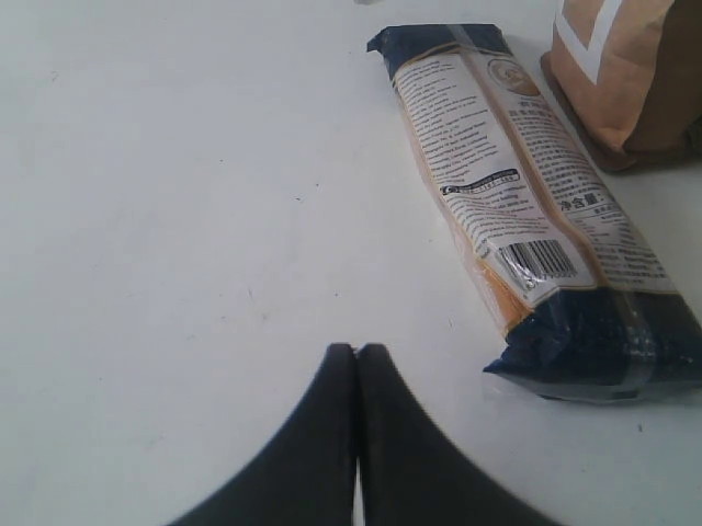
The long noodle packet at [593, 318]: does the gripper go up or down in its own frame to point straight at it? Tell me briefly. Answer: You'd move down.
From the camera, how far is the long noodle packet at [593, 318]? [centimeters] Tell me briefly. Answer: I'd say 20.9 centimetres.
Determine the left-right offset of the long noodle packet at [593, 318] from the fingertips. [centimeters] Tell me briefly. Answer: It's 9.3 centimetres to the right.
